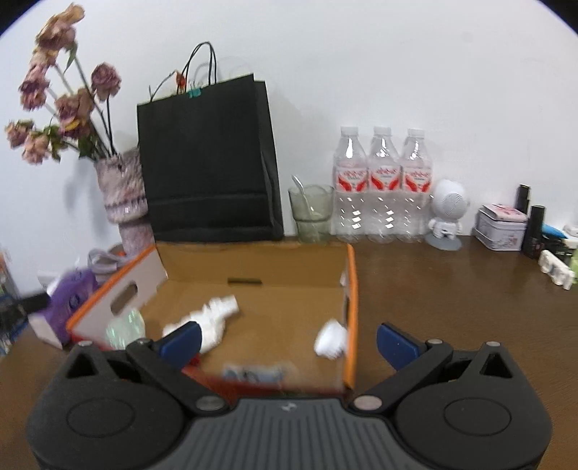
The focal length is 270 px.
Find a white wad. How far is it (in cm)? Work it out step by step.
Pixel: (331, 340)
Edges: (327, 358), (337, 320)
Apparent size = √((337 − 327)² + (358 − 320)²) = 39 px
Actual size ≈ 4.4 cm
Depth = focal length × actual size / apparent size = 270 × 4.4 / 39 = 30.5 cm
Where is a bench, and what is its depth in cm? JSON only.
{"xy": [433, 289], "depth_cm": 36.9}
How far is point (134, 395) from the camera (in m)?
0.052
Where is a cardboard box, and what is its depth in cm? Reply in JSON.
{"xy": [253, 286], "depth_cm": 41.8}
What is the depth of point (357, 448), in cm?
4.1
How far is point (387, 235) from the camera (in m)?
0.513
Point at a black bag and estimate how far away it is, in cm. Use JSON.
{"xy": [207, 163], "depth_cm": 42.6}
